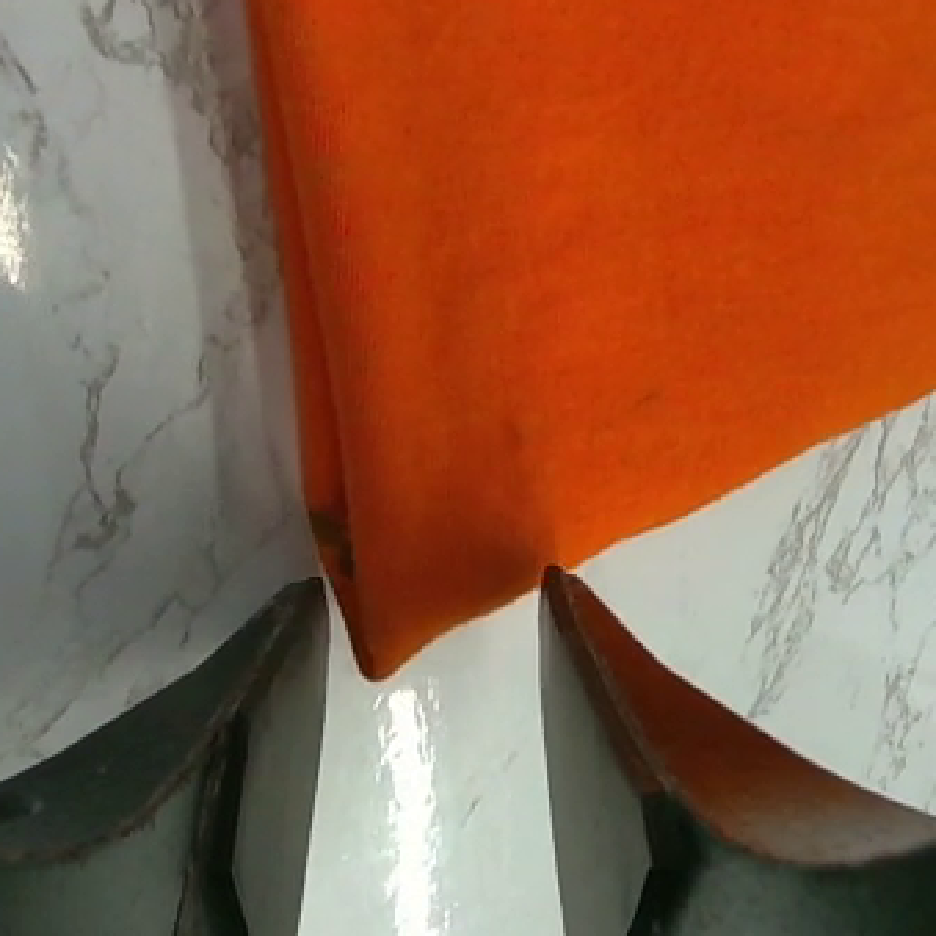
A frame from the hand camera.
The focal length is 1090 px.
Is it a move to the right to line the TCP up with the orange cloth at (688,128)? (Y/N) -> Y.
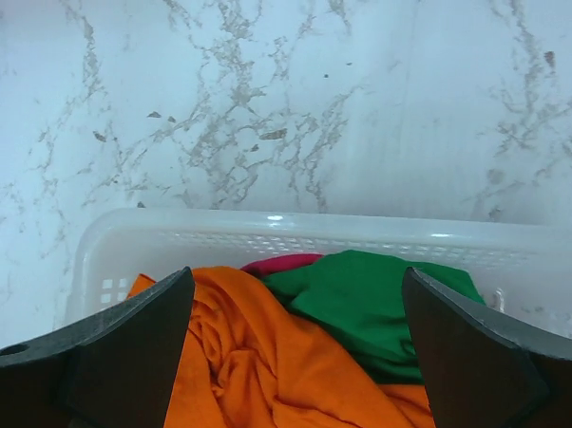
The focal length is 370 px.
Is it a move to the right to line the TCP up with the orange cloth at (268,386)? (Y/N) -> N.
